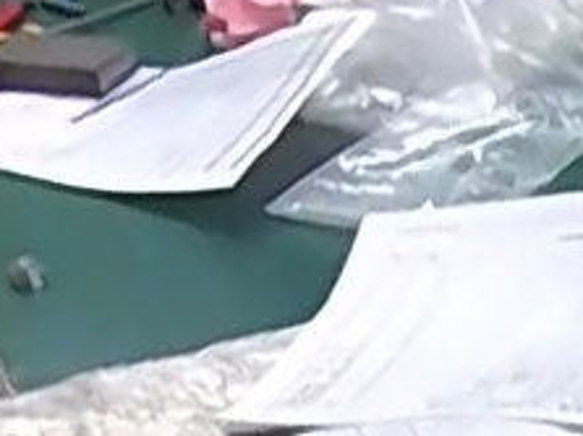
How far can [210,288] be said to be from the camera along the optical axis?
908mm

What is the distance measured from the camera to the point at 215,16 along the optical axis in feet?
3.930

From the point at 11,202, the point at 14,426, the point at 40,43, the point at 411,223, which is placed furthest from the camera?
the point at 40,43

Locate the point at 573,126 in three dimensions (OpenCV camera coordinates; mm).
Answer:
(176, -58, 960)

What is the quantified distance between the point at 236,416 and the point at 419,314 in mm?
103

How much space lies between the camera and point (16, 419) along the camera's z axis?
2.256ft

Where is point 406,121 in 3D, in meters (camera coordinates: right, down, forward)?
(0.075, -0.064, 1.019)

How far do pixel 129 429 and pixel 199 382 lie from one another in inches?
1.75

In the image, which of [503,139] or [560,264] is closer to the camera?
[560,264]

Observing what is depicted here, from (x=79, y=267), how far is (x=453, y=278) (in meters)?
0.250

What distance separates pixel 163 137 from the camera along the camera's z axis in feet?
3.435

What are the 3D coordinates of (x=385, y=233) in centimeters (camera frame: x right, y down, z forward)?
(4.9, 0.8, 80.6)

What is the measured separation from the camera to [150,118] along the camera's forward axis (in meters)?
1.079

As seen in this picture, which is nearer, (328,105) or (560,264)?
(560,264)

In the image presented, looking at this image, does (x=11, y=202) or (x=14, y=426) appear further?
(x=11, y=202)

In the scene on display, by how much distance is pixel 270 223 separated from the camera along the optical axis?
0.936 meters

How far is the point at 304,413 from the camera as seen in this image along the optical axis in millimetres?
669

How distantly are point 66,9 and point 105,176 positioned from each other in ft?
0.872

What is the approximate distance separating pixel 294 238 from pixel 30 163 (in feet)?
0.755

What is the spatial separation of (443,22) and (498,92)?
0.061 metres

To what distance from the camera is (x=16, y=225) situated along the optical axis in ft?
3.133

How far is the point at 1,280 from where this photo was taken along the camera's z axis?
90.1 cm

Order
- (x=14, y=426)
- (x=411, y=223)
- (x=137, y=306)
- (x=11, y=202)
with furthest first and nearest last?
(x=11, y=202), (x=137, y=306), (x=411, y=223), (x=14, y=426)
